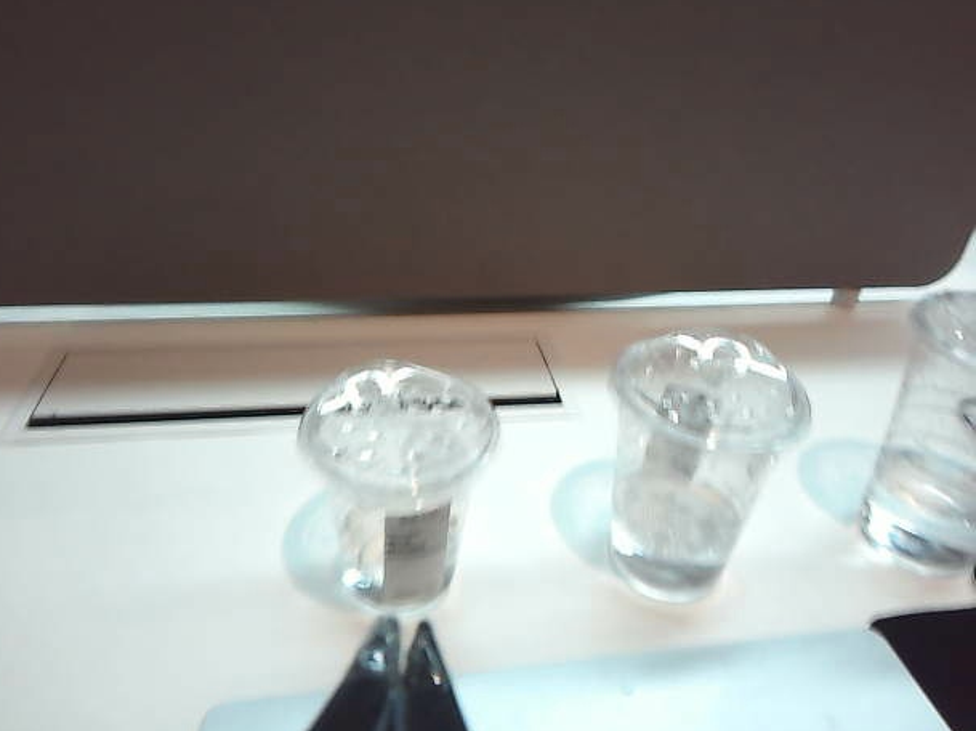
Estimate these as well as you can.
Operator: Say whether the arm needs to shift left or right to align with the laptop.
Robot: Right.
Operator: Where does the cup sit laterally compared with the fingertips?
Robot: Left 1.0 inches.
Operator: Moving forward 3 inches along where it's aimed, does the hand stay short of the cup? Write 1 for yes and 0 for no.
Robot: 1
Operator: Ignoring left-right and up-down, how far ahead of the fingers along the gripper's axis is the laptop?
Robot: Roughly 6.0 inches.
